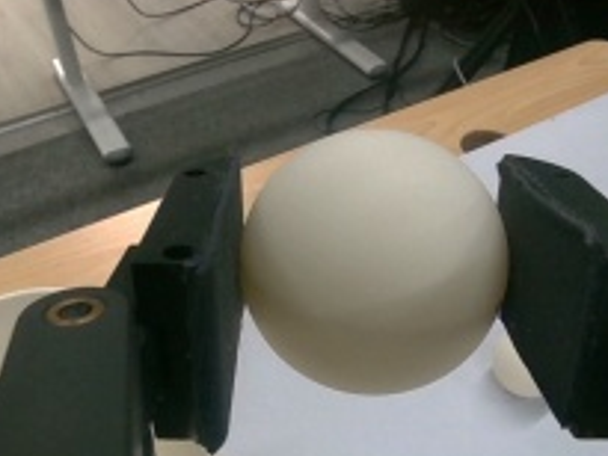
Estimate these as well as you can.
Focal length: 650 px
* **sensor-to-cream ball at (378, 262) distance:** 9.8 cm
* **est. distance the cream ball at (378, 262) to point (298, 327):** 1.7 cm
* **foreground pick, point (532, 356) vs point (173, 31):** point (532, 356)
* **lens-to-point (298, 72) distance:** 195.2 cm
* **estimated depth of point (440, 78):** 192.8 cm
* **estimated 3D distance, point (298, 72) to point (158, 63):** 42.4 cm
